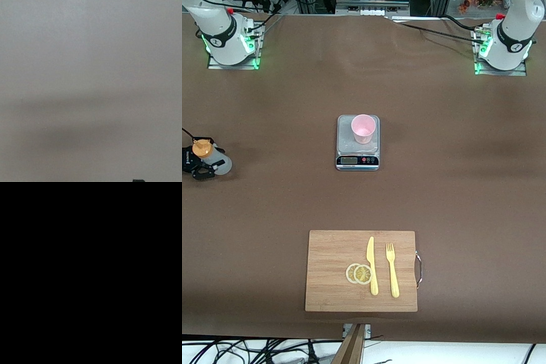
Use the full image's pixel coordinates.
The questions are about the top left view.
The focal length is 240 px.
Input: The spot at <161, 92> is how far from the camera? (in inches)
Output: 22.3 inches
Input: Could you tell me how far apart the spot at <80, 36> and the spot at <180, 67> really are? (in inches)
Output: 9.4 inches
Input: Report the depth value at the spot at <172, 110>. (in inches)
Output: 22.7 inches
Input: Along the viewing direction, how far away is the spot at <80, 36>? (in inches)
Output: 20.8 inches
Input: how far away is the spot at <35, 125> from the camera in this shot
(in inches)
Output: 22.0 inches
Input: I'd like the distance from the camera to the spot at <40, 133>. (in inches)
Output: 22.2 inches
Input: Find the depth of the spot at <180, 67>. (in inches)
Output: 21.9 inches
